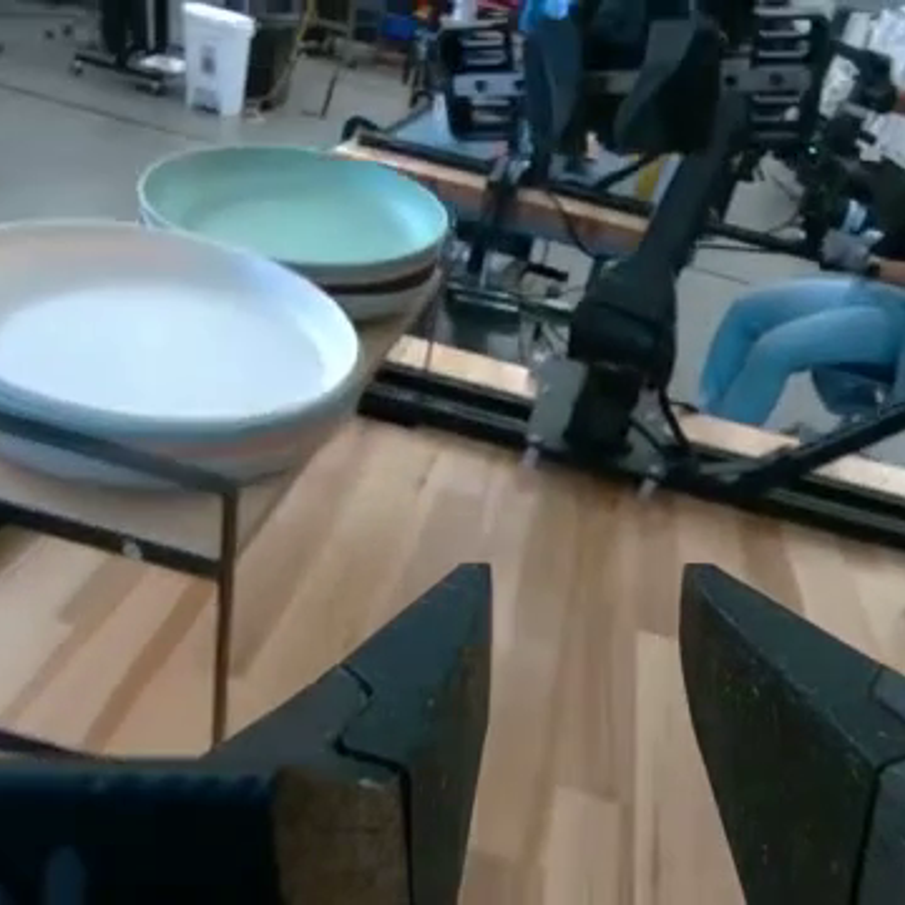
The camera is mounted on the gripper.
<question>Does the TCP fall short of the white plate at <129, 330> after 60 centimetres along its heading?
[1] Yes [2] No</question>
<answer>[2] No</answer>
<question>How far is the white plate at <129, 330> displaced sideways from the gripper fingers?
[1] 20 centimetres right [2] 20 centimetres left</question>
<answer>[2] 20 centimetres left</answer>
